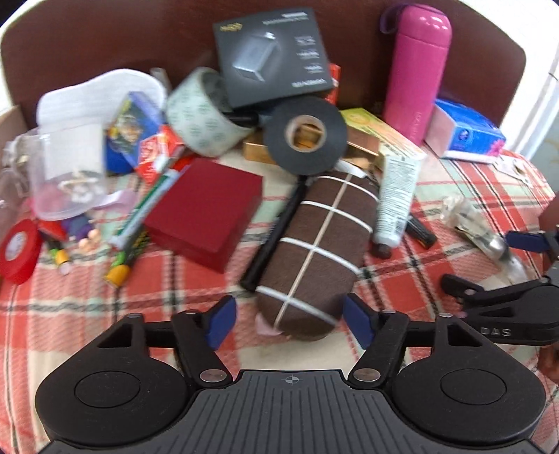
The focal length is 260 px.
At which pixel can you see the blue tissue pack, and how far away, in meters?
(468, 129), 0.265 meters

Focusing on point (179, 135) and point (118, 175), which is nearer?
point (179, 135)

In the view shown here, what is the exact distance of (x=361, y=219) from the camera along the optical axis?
7.83 inches

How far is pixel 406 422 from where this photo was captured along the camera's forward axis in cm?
4.3

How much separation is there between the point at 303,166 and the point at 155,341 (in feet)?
0.63

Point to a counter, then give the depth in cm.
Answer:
[146,297], 17.2 cm

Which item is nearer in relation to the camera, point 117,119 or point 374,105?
point 117,119

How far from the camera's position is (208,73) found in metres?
0.22

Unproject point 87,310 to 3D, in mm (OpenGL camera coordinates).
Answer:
(-162, -59, -155)

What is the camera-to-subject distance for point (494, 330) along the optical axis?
0.12m

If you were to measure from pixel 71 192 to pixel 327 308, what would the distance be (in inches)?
9.98

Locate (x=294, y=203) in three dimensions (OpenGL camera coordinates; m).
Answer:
(0.004, 0.028, -0.224)

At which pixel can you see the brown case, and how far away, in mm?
(310,251), 175 mm

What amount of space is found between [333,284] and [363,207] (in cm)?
7.5

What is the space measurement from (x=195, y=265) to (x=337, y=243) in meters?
0.11

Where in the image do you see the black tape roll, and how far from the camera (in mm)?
(305, 134), 232 mm

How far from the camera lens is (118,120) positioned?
208 millimetres

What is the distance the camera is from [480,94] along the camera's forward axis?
31.2 cm

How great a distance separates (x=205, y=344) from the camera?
77mm

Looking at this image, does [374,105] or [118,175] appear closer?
[118,175]

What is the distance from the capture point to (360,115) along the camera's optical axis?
0.31 metres
